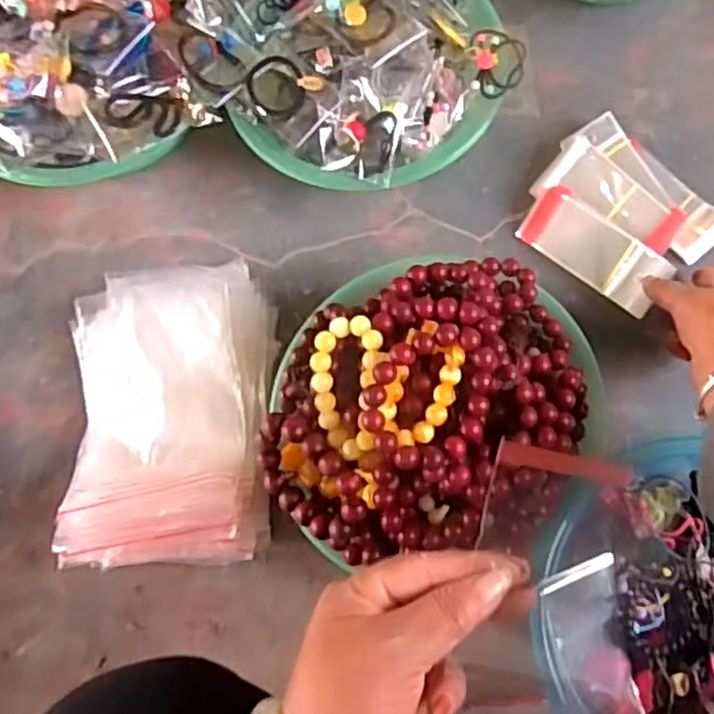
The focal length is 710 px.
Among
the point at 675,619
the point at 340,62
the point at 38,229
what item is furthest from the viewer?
the point at 38,229

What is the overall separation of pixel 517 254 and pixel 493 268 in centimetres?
9.7

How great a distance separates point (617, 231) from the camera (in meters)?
0.564

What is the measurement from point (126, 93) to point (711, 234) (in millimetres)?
505

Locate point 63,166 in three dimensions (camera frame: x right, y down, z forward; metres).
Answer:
(-0.236, -0.163, 0.643)

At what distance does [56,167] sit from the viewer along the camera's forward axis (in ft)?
2.099

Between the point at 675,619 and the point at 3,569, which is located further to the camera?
the point at 3,569

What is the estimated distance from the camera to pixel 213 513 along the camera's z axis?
21.47 inches

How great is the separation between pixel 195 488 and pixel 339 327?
6.51 inches

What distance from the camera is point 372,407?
44.3cm

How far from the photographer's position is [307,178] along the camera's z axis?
1.939 ft

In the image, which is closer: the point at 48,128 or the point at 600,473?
the point at 600,473

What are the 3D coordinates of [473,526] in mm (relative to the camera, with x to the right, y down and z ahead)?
(80, 108, 469)

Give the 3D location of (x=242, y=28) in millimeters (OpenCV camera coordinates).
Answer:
(-93, -288, 627)

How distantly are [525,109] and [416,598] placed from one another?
48.1cm

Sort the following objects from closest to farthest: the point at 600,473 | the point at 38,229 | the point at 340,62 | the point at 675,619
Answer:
the point at 600,473, the point at 675,619, the point at 340,62, the point at 38,229

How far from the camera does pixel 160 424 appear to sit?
59.4 centimetres

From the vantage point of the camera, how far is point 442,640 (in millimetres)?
306

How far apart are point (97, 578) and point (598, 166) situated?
52.0cm

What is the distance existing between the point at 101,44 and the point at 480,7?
317 mm

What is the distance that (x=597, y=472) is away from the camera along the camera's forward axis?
311 millimetres

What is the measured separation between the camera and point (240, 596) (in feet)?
1.910
